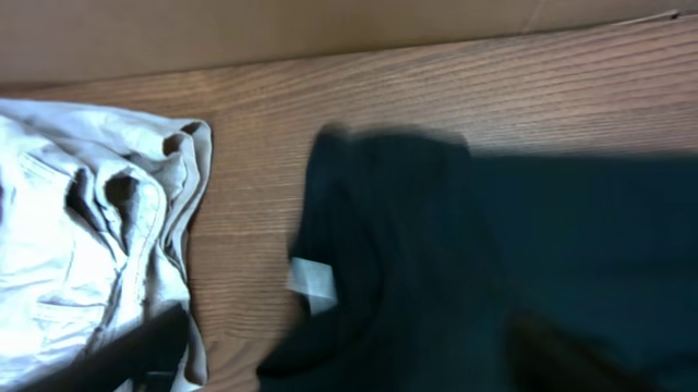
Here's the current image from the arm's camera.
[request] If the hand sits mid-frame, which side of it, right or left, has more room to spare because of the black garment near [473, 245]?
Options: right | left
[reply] left
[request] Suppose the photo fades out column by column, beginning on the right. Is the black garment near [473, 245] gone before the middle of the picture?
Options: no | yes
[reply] yes
